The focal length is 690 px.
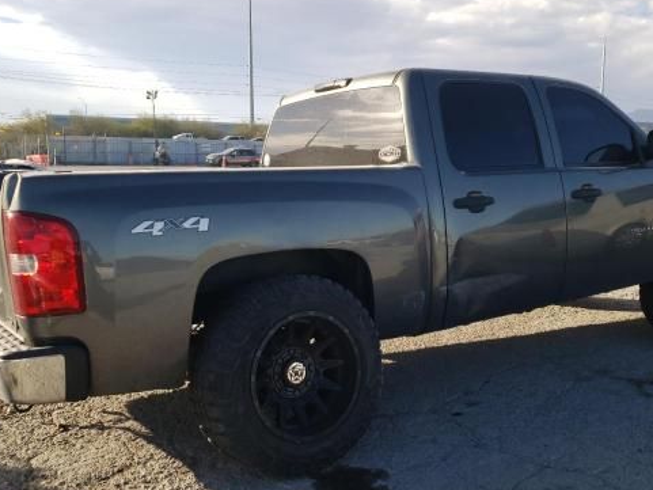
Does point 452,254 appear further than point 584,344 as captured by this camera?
No

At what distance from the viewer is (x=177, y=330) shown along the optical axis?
3017mm

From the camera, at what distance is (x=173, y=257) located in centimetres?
294

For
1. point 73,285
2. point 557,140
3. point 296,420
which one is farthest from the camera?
point 557,140

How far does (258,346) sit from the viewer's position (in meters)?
3.09

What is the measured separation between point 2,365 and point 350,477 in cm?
163

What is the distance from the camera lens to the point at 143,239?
2874 mm

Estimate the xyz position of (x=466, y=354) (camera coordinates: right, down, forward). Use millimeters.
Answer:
(1063, 835, 5168)

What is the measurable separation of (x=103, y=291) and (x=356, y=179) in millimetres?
1331

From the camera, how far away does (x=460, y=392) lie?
4.36 meters

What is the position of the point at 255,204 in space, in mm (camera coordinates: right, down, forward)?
(-319, -184, 3137)

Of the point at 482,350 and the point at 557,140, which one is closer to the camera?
the point at 557,140

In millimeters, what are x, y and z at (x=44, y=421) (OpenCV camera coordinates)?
(-1612, 1009, 3957)

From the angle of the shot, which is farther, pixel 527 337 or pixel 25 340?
pixel 527 337

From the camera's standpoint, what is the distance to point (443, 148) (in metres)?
3.82

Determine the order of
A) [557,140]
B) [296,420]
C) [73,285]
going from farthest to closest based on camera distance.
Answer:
[557,140], [296,420], [73,285]

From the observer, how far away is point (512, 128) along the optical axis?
423 cm

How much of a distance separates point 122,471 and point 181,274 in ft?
3.61

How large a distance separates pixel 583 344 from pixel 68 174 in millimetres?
4141

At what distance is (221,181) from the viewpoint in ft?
10.2

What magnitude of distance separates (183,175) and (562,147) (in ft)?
8.44

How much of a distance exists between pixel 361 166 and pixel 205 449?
175cm

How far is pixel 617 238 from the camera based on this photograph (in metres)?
4.53
